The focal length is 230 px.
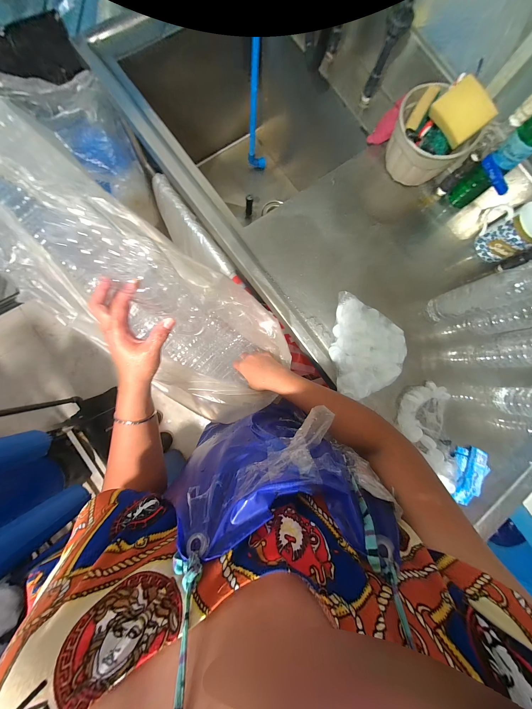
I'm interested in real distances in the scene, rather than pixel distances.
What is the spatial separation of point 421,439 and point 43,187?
837mm

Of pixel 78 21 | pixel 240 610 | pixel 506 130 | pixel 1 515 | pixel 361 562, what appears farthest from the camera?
pixel 1 515

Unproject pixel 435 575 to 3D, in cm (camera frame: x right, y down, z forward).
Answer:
(13.3, 17.3, 17.8)

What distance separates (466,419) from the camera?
0.556 m

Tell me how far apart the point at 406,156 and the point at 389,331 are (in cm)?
40.3

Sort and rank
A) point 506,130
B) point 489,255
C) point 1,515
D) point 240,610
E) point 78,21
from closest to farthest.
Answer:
point 240,610
point 506,130
point 489,255
point 78,21
point 1,515

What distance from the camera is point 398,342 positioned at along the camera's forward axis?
0.486 meters

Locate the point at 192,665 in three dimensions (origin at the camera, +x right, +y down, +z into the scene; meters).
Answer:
(-0.043, 0.182, 0.132)

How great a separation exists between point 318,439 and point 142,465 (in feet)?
0.881

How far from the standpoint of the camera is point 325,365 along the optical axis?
51.3cm

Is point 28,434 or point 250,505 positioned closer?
point 250,505

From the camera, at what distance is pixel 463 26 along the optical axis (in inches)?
18.55

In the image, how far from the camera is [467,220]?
61.6 centimetres

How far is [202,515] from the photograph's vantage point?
0.662 ft

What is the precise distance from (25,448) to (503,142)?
62.25 inches

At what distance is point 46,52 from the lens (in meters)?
0.650

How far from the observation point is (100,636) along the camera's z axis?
0.139 m

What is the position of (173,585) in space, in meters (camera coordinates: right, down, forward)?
(-0.067, 0.169, 0.165)

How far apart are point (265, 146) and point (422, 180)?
0.652 meters

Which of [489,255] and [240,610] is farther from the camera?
[489,255]

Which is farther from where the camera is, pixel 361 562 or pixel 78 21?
pixel 78 21

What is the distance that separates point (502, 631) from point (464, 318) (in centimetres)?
58.9

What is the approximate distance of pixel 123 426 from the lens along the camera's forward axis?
0.328 meters
